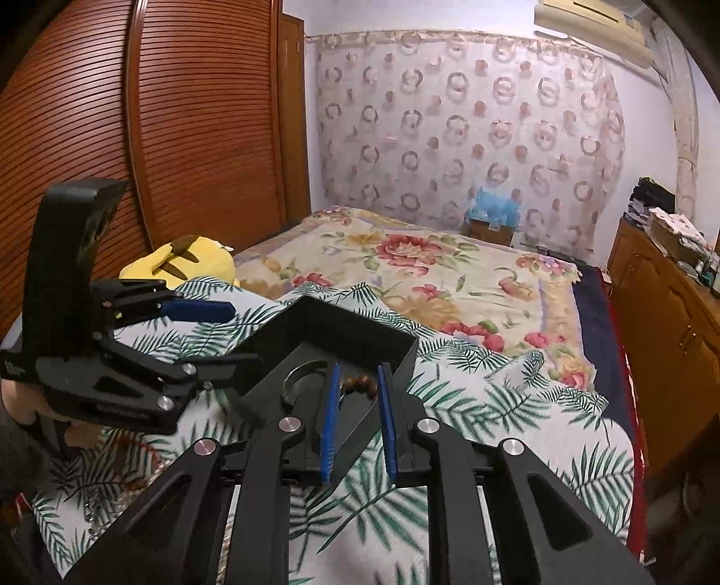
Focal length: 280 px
Please estimate how far the wooden slatted wardrobe at pixel 157,134 lies from the beads at pixel 360,384. In mm, please. Leave out the unit.
987
Please estimate how far point 308,308 lies from point 583,241. In mm, please. Leave out the unit.
2057
Please estimate how far point 189,188 lies from point 371,138. In mm, please. Leave out the unit.
1492
